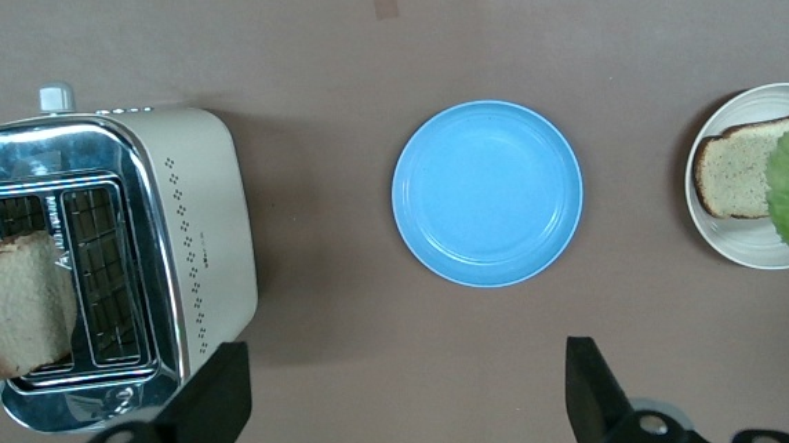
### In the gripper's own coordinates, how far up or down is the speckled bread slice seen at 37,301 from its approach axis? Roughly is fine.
The up/down move of the end effector in its own frame that lines it up with the speckled bread slice seen at 37,301 is 7 cm down.

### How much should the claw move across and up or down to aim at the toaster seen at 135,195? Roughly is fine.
Move 22 cm to the left and 1 cm up to align with the toaster seen at 135,195.

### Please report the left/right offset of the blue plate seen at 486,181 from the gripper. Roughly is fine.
5 cm to the right.

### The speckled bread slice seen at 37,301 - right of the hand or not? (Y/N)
N

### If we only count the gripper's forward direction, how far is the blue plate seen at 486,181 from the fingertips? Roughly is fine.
Approximately 41 cm.

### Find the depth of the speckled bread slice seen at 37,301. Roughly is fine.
40 cm.

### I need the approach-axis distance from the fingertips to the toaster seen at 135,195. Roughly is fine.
That'd be 23 cm.

